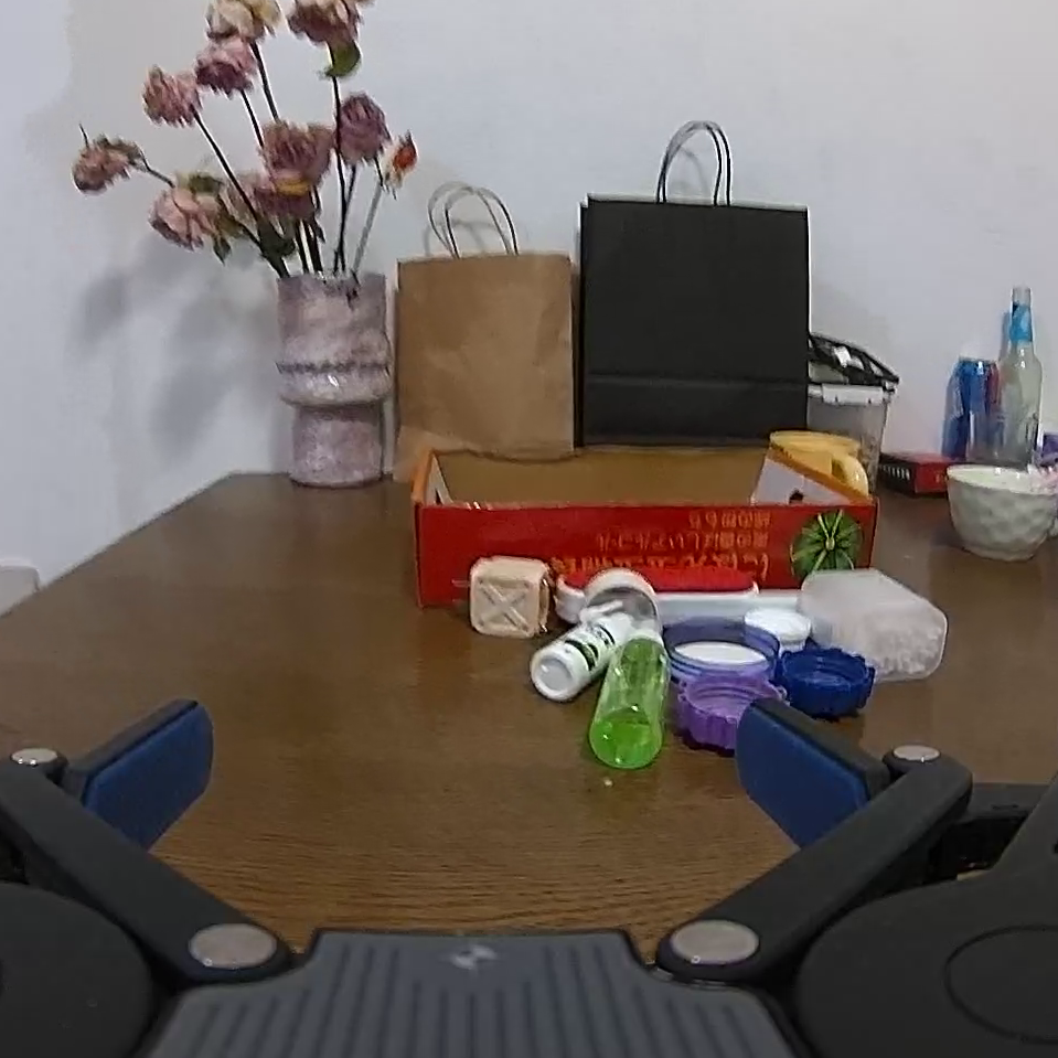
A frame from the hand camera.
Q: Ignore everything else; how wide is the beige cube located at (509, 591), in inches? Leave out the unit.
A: 1.9
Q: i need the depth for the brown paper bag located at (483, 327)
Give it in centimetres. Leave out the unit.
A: 91.6
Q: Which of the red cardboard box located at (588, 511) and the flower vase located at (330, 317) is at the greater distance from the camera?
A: flower vase
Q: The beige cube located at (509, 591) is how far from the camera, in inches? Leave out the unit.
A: 19.2
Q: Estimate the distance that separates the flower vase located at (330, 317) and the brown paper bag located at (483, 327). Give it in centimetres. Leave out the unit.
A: 17.4
